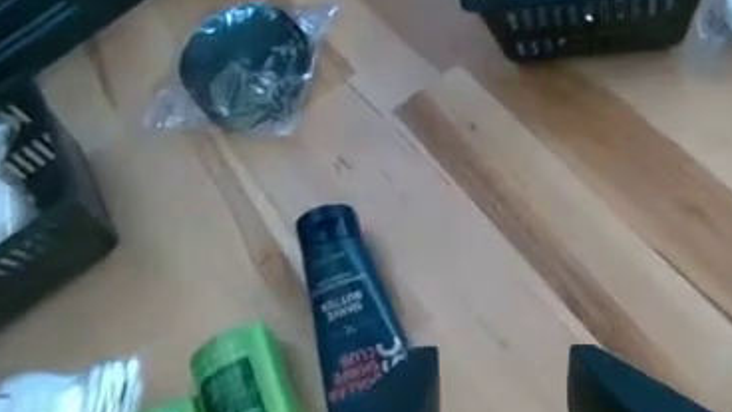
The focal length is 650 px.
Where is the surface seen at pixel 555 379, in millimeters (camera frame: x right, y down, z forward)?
(76, 69, 246)

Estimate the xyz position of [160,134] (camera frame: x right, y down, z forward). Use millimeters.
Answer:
(-119, -41, 402)

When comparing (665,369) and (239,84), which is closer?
(665,369)

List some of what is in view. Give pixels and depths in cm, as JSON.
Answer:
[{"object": "navy tube", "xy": [335, 305], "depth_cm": 27.7}]

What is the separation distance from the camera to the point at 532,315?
0.263 metres

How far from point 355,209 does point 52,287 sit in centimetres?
16.9

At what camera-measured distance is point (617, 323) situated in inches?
9.76

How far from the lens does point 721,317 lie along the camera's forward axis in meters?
0.234

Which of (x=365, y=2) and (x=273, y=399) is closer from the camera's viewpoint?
(x=273, y=399)

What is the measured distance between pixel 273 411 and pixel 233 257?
9.8 centimetres

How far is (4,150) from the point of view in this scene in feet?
1.261

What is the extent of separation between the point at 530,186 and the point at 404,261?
68 mm

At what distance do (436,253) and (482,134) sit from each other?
68mm

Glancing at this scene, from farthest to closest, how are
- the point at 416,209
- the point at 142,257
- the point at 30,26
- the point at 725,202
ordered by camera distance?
1. the point at 30,26
2. the point at 142,257
3. the point at 416,209
4. the point at 725,202

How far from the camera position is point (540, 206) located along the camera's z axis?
28.8cm

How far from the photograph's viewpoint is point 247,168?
0.364 meters

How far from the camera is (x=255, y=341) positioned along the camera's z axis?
280 mm

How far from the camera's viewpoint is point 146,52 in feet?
1.472
